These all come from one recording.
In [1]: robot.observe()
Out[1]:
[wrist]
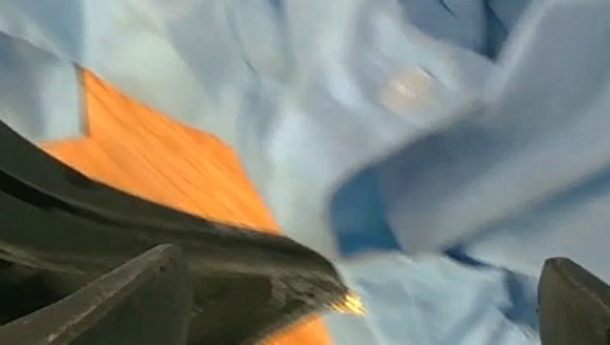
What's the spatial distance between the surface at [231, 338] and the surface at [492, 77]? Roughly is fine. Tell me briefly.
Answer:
11 centimetres
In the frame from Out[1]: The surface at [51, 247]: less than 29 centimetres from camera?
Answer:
Yes.
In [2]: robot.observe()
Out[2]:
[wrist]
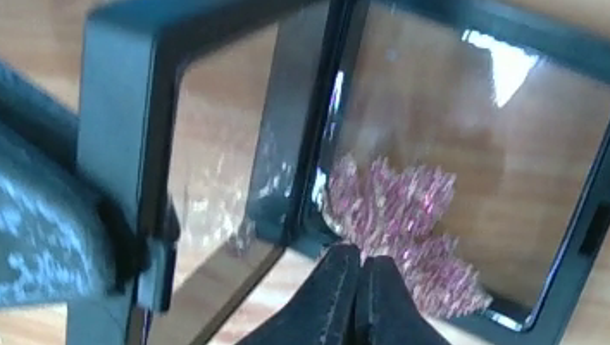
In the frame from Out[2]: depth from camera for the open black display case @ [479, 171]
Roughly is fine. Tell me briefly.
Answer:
The depth is 16 centimetres.
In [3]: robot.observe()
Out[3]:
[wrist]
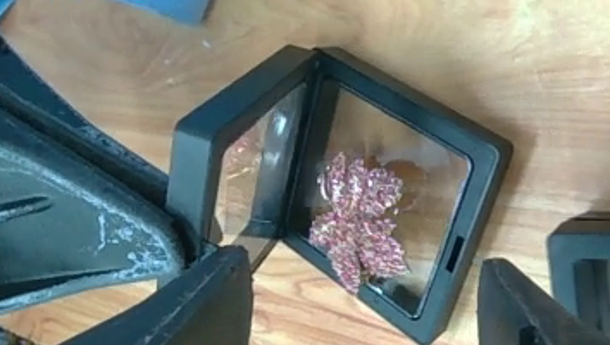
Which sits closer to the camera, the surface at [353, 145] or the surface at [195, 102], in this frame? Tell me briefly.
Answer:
The surface at [353, 145] is closer.
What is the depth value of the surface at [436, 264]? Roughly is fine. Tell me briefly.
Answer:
Close to 21 centimetres.
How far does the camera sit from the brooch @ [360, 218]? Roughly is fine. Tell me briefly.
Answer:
22 centimetres.
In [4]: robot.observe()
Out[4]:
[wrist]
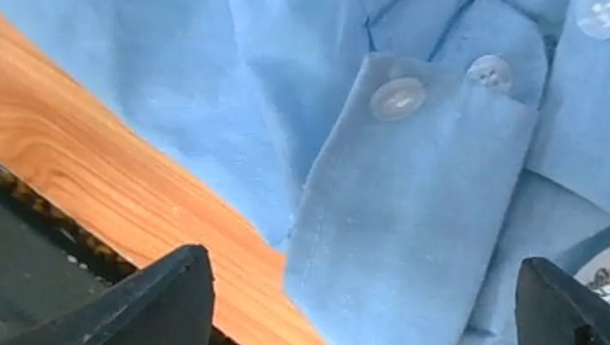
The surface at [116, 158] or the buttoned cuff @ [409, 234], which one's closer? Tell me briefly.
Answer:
The buttoned cuff @ [409, 234] is nearer the lens.
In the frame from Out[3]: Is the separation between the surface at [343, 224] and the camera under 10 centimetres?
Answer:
No.
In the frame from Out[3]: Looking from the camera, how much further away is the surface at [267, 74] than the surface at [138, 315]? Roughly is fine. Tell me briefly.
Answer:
Depth difference is 9 centimetres.
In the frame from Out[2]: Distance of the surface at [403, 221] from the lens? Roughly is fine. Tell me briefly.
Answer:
17 centimetres, roughly.
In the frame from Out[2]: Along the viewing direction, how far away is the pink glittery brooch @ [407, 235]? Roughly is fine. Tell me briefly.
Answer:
It's 17 centimetres away.
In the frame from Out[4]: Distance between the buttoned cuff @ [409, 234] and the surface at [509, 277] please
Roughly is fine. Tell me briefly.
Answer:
About 3 centimetres.
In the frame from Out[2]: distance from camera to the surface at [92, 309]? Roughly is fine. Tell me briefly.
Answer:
11 centimetres, roughly.
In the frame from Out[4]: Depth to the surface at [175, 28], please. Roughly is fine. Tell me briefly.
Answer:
I'd say 22 centimetres.
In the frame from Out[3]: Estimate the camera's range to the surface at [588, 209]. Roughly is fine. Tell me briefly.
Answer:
About 19 centimetres.
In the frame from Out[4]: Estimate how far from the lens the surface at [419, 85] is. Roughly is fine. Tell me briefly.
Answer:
17 centimetres or so.
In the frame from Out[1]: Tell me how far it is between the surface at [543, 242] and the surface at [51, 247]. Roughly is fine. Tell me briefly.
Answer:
The distance is about 13 centimetres.
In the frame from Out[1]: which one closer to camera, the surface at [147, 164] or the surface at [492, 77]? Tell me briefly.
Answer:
the surface at [492, 77]
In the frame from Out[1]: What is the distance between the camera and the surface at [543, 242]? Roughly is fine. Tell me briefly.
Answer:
The camera is 21 centimetres from the surface at [543, 242].
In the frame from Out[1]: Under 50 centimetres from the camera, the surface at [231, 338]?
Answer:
Yes.
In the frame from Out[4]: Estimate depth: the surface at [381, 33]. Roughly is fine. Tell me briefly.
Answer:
About 18 centimetres from the camera.
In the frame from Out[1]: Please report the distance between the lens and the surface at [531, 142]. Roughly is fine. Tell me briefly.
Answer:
I'd say 20 centimetres.
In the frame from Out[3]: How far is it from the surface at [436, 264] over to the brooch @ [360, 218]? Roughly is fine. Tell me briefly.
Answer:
Best guess: 3 centimetres.
